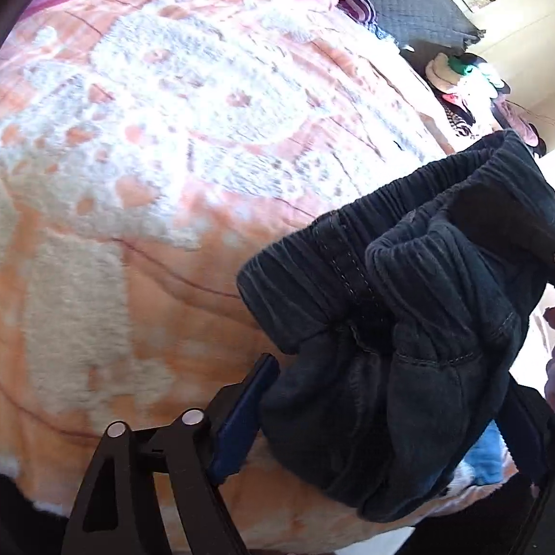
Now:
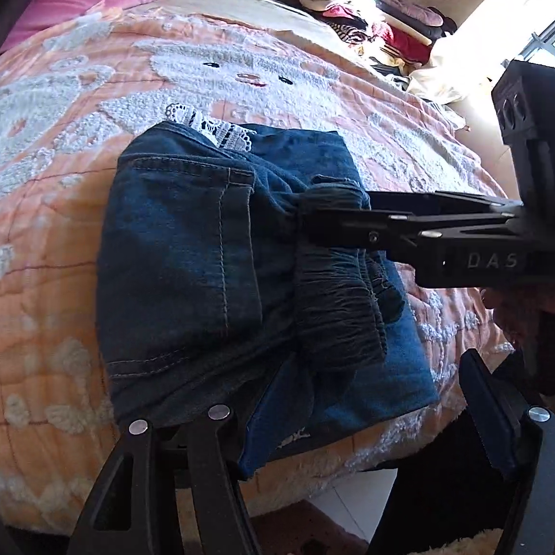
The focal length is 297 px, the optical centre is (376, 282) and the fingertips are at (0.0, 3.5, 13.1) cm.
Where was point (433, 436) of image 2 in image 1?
[464, 506]
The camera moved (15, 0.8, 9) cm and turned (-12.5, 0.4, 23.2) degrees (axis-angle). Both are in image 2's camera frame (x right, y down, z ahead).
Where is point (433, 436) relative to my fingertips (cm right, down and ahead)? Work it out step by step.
In image 1: (464, 506)
Lens distortion: too large to triangulate
Depth by eye ~ 25.1 cm
Right of the camera ~ 5.5 cm
Down from the camera ~ 14.6 cm
From the fingertips = (right, down, depth) - fingertips = (5.5, 14.6, 25.1) - (0.0, 3.5, 13.1) = (5.5, 11.1, 12.0) cm
Would the fingertips close on that exact spot? no
